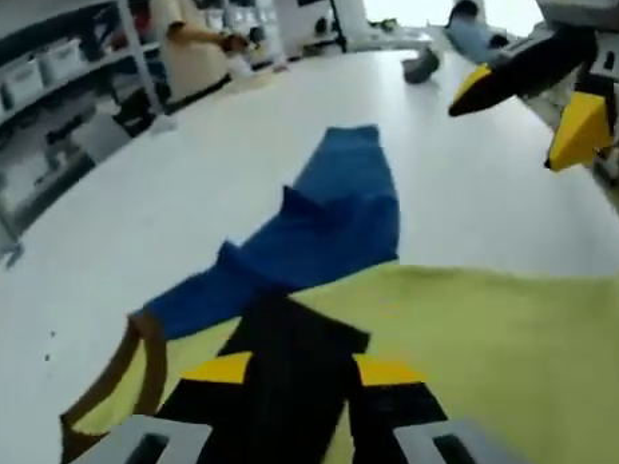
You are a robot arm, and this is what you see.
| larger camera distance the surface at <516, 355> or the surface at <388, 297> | The surface at <388, 297>. |
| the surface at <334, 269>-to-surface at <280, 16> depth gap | 349.6 cm. |
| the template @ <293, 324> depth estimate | 18.7 cm. |
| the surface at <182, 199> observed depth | 37.5 cm. |
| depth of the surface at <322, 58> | 146.3 cm. |
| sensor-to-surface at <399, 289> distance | 19.6 cm. |
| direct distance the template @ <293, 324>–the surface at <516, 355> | 15.4 cm. |
